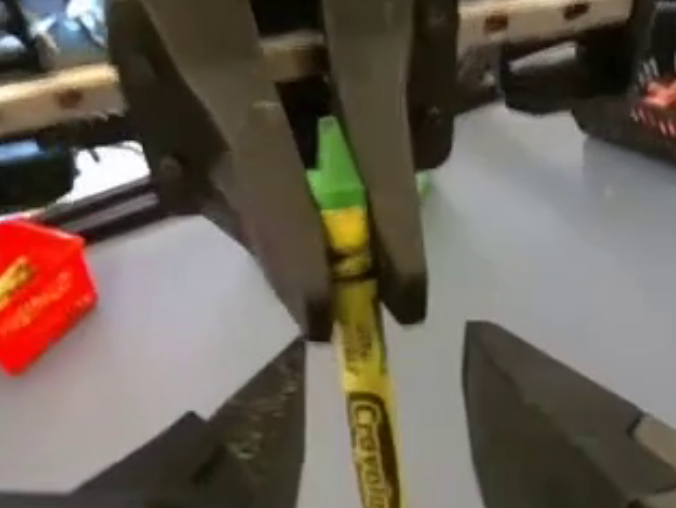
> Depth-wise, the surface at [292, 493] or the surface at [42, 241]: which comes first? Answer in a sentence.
Between the surface at [292, 493] and the surface at [42, 241], the one more in the foreground is the surface at [292, 493].
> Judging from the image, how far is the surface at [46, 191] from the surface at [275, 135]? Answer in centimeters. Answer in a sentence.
Measured point to point, the surface at [46, 191] and the surface at [275, 135] are 8.7 centimetres apart.
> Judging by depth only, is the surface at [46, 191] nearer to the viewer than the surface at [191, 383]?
Yes.
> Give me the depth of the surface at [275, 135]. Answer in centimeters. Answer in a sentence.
The distance from the camera to the surface at [275, 135] is 12.0 centimetres.
